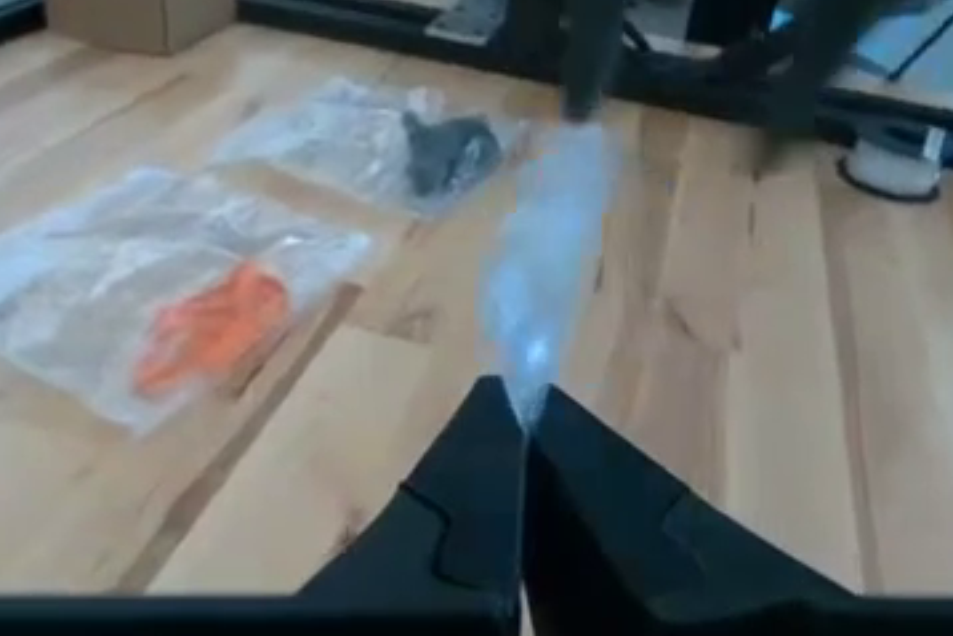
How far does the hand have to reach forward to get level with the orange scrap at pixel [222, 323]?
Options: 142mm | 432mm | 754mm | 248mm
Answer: 248mm
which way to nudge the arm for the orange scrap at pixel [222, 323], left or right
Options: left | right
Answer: left
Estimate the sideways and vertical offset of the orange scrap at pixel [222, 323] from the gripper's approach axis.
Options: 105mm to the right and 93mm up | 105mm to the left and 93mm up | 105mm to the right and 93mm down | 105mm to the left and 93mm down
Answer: 105mm to the left and 93mm down
